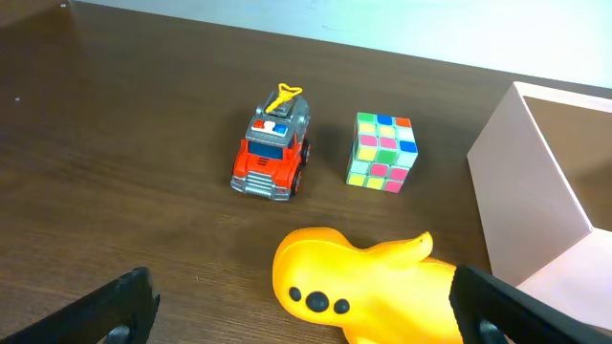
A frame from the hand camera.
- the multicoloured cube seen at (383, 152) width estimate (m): 0.060
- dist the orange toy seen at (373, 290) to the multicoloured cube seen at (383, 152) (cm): 14.2
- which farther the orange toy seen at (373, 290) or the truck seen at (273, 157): truck
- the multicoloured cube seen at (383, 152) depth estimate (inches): 11.5
